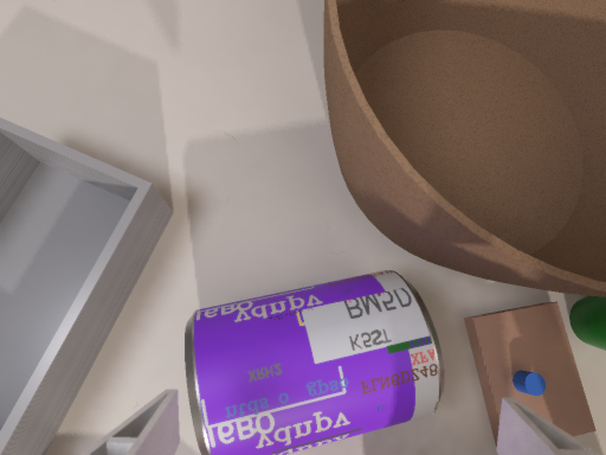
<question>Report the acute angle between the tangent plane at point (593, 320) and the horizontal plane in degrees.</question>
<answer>81 degrees</answer>
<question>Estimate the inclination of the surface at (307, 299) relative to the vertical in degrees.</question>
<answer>34 degrees</answer>
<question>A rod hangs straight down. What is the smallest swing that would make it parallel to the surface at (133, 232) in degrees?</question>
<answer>0 degrees</answer>
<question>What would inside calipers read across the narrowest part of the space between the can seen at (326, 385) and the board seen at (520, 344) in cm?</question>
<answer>4.9 centimetres</answer>
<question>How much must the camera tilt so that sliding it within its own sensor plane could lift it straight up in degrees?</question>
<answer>75 degrees</answer>
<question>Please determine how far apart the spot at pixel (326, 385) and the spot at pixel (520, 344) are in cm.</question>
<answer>14.4 centimetres</answer>
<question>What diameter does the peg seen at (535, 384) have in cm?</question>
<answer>1.2 centimetres</answer>
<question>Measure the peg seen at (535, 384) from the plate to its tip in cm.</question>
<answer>1.1 centimetres</answer>
